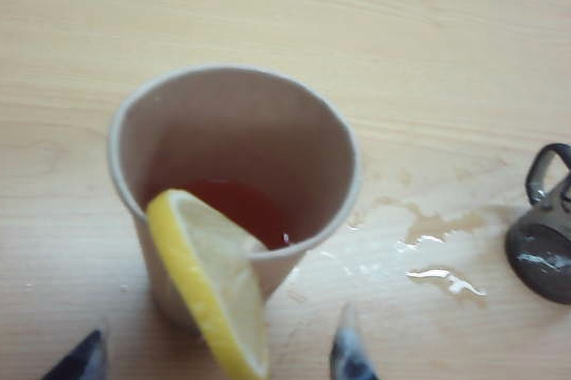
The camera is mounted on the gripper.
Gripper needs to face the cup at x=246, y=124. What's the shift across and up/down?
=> 0.2 cm to the right, 0.4 cm up
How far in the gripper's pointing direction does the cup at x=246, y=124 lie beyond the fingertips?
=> approximately 9.9 cm
